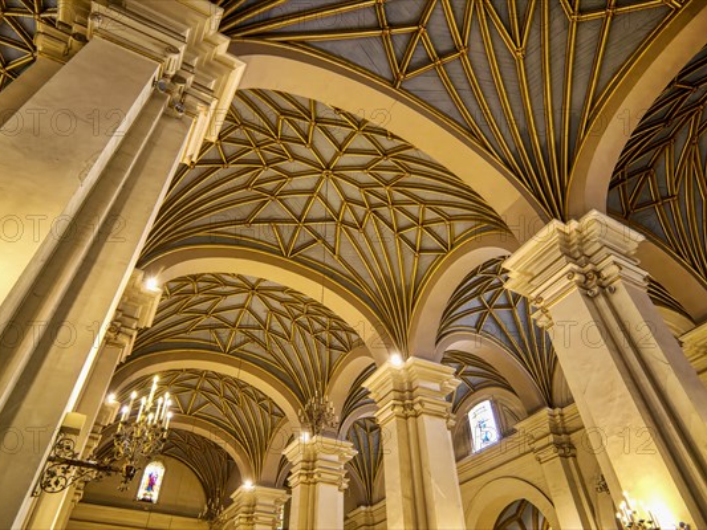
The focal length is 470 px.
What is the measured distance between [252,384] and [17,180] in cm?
1252

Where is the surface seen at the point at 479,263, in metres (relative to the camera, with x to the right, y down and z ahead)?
(2.68, -0.04, 10.18)

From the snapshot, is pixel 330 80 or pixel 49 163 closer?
pixel 49 163

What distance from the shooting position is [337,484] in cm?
1245

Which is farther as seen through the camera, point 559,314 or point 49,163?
point 559,314

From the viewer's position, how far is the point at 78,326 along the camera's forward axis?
9.37 ft

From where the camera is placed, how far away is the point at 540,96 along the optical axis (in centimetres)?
783

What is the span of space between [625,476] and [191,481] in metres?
21.3

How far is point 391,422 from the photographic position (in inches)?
371

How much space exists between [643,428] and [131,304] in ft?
26.9

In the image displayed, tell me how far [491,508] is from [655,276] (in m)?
9.25

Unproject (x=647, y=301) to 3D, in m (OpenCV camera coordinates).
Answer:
(3.92, 0.49, 6.43)

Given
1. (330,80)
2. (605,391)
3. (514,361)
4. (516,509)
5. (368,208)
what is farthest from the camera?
(516,509)

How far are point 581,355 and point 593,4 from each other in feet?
16.7

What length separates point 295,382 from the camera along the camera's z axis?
14.3 m

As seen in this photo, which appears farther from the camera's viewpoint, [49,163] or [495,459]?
[495,459]

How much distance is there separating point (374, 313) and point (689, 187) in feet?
23.0

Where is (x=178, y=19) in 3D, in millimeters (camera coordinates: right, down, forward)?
(-1824, -2561, 4877)

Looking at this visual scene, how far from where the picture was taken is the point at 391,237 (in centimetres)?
1096

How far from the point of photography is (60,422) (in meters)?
2.51

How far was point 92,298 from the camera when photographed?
3033mm

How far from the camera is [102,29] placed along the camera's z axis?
166 inches

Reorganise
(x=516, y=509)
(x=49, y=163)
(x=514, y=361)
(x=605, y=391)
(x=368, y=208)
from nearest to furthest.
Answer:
1. (x=49, y=163)
2. (x=605, y=391)
3. (x=368, y=208)
4. (x=514, y=361)
5. (x=516, y=509)
